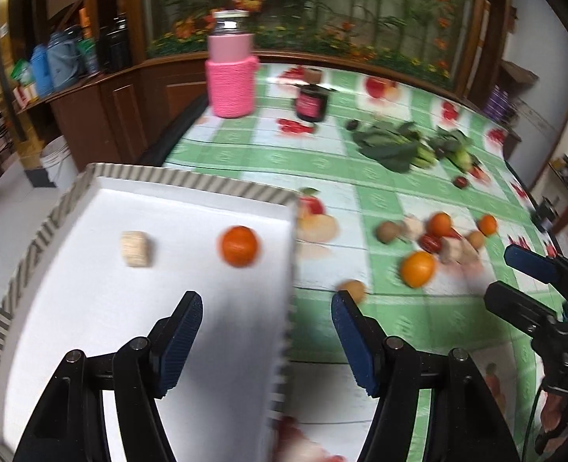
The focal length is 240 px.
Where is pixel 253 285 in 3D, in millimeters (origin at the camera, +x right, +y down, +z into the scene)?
(-24, 42, 183)

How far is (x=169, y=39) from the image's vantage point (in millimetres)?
839

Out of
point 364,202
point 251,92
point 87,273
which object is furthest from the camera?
point 251,92

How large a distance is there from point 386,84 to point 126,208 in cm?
54.6

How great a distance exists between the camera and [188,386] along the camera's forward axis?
126mm

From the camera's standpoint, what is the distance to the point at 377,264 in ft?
0.696

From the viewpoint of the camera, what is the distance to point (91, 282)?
152 millimetres

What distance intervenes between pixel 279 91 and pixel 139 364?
522mm

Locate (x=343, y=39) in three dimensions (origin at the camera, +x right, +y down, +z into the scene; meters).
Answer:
(0.320, -0.954, 0.910)

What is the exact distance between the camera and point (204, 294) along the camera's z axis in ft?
0.559

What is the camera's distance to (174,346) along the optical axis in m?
0.074

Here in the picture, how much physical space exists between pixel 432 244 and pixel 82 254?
34.3 centimetres

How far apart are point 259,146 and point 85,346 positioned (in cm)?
30.3

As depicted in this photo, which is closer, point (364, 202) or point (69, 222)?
point (69, 222)

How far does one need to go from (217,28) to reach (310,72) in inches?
6.31

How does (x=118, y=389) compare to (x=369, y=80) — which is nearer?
(x=118, y=389)

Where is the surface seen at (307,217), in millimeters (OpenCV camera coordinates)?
(23, -13, 240)

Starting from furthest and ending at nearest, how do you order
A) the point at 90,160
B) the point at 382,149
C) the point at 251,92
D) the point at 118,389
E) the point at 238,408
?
the point at 90,160, the point at 251,92, the point at 382,149, the point at 238,408, the point at 118,389

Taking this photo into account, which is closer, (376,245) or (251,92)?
(376,245)

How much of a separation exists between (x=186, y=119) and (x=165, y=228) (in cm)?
24.1

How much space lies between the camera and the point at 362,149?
0.330 m

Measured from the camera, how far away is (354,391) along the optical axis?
0.140 meters

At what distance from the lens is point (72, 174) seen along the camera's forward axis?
45.08 inches
